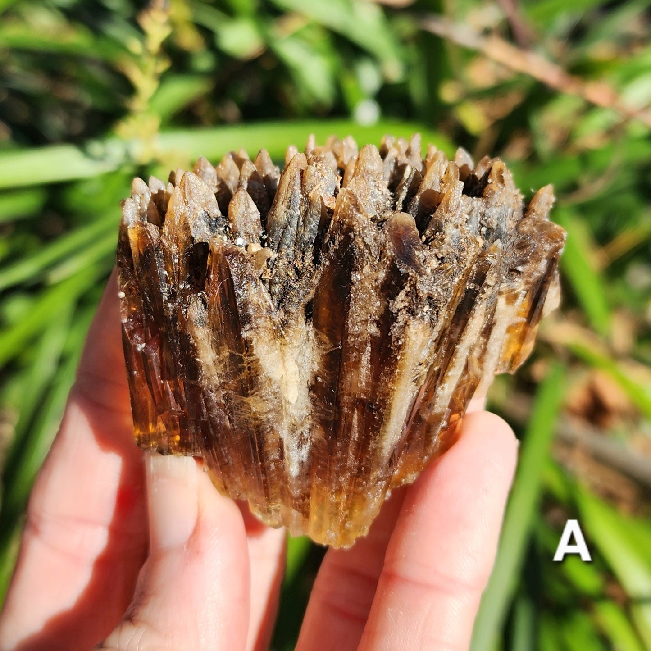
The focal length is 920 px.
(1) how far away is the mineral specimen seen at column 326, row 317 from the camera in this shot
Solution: Around 0.139 m.
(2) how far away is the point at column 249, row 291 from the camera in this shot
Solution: Around 0.136 m.
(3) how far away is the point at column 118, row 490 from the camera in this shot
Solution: Around 0.166 m.
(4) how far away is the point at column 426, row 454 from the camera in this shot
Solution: Around 0.150 m.
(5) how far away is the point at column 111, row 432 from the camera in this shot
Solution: Around 0.165 m.
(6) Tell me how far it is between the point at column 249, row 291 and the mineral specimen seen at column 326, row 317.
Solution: Best guess: 0.012 m.
